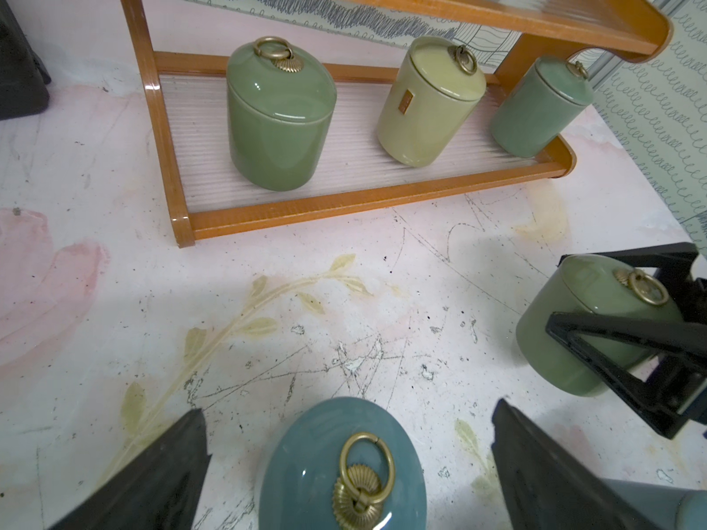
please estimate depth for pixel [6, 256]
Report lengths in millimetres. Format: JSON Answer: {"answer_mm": 188}
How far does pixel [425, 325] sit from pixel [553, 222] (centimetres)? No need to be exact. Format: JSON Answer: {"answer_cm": 26}
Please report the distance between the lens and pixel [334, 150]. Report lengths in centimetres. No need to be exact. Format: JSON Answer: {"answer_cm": 31}
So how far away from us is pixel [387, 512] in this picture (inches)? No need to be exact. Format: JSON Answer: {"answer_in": 5}
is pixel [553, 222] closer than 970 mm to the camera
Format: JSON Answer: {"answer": true}
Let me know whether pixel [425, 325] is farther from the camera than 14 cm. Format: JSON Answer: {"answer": true}
